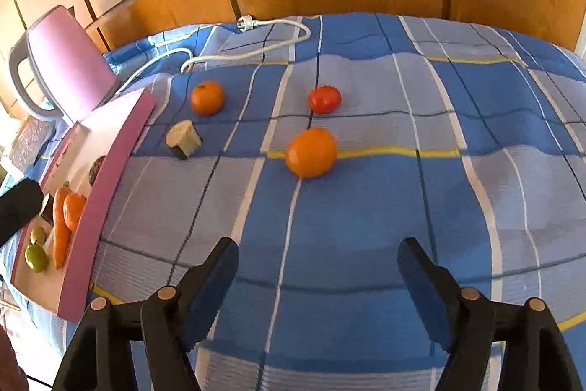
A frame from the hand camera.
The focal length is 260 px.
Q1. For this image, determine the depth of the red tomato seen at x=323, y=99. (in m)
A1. 0.228 meters

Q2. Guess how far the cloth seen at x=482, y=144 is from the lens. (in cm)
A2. 18.8 centimeters

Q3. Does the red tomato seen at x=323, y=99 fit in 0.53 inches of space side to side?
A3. No

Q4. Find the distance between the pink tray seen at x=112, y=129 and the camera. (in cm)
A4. 28.5 centimeters

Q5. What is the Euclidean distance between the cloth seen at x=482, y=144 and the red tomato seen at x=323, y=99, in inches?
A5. 5.8 inches

